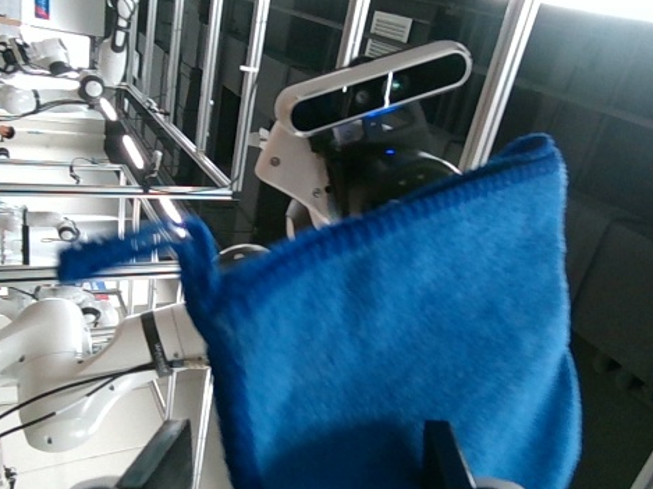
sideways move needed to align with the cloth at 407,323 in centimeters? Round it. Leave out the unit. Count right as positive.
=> +3
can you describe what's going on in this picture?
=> a blue cloth is held up close to the camera, with another camera mounted on a robot behind it. white robot arms and metal framing fill the left side, and the right side is mostly dark. the view looks tilted sideways, with bright lights in the background.
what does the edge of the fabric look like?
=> stitched, with a raised hem
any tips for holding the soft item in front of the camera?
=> grip a single edge gently but firmly, since it's floppy and will fold or sag.
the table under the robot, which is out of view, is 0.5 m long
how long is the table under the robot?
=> 0.5 m
